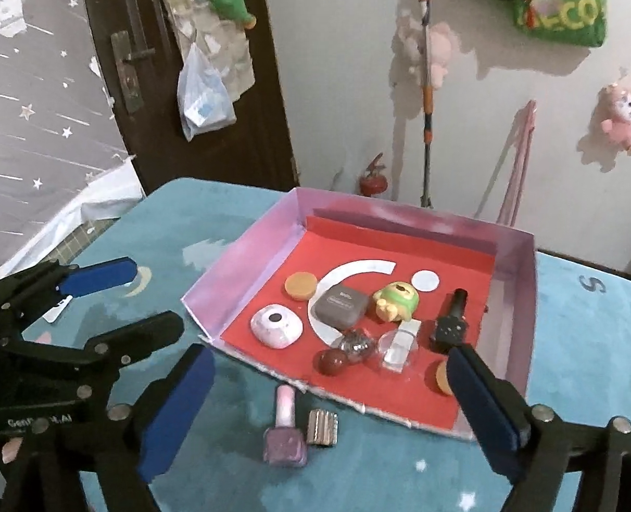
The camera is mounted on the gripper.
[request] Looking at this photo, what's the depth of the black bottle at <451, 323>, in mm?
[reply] About 284mm from the camera.
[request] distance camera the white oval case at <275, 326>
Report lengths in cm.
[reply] It's about 30.9cm away.
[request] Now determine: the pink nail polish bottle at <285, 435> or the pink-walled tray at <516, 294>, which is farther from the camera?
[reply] That would be the pink-walled tray.
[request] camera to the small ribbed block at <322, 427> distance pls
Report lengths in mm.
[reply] Estimated at 234mm.
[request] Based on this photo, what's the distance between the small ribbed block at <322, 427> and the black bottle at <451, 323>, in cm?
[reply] Approximately 15.5cm.
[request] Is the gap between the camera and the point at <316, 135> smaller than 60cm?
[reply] no
